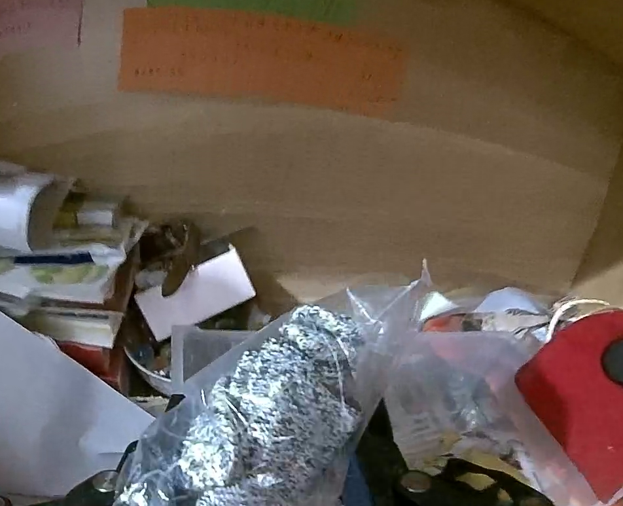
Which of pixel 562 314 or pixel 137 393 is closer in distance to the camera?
pixel 137 393

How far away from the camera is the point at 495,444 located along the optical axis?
271 millimetres

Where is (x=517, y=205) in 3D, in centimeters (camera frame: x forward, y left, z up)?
(37.7, -21.3, 5.4)

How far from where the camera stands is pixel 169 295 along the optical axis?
0.220 metres

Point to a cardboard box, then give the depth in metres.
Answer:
[328, 175], 0.313 metres

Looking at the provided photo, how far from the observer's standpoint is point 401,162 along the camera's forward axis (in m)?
0.324

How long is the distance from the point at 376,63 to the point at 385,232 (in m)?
0.145

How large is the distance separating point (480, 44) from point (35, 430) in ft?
1.359

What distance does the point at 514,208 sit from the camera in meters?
0.377

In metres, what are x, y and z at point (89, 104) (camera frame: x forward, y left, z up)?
(0.237, 0.149, 0.109)

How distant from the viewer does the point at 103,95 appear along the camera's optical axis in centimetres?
23.7

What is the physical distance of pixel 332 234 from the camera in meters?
0.339

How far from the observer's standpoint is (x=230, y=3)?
0.232 meters

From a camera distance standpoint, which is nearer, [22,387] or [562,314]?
[22,387]

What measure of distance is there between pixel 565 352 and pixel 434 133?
22.0cm

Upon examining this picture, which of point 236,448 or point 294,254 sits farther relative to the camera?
point 294,254

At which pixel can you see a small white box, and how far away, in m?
[197,286], 0.243 m

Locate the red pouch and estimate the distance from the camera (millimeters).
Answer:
(591, 404), 133 millimeters

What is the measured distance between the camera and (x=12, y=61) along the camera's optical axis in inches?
7.90

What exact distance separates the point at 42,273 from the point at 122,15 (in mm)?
179
